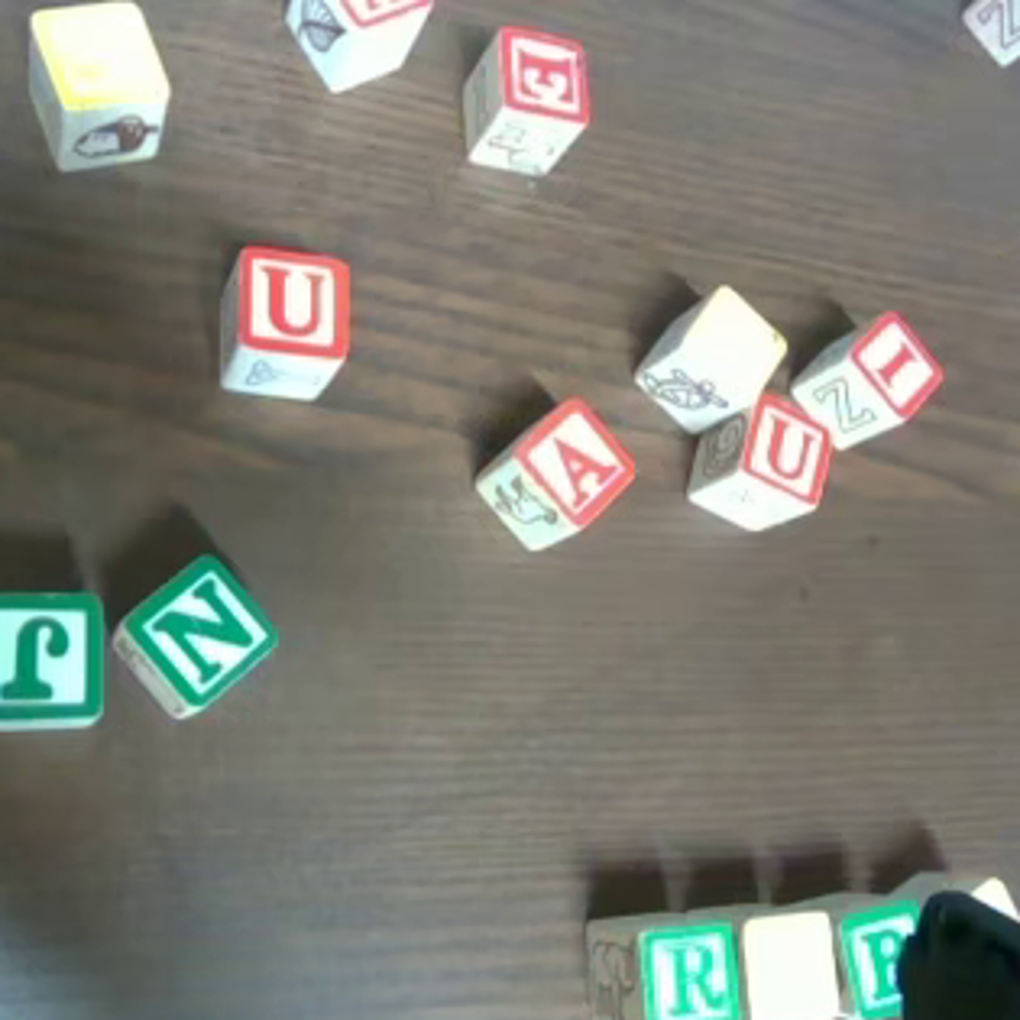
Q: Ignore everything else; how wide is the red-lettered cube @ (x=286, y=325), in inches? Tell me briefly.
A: A gripper closing on the red-lettered cube @ (x=286, y=325) needs an opening of about 1.3 in.
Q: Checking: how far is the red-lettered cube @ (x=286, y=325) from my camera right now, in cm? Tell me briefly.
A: The distance from the camera to the red-lettered cube @ (x=286, y=325) is 28.3 cm.
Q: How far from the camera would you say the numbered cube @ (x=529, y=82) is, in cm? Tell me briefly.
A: The numbered cube @ (x=529, y=82) has a depth from the camera of 32.6 cm.
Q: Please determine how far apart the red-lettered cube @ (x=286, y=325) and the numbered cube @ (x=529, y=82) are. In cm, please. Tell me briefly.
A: Taking depth into account, the red-lettered cube @ (x=286, y=325) and the numbered cube @ (x=529, y=82) are 12.0 cm apart.
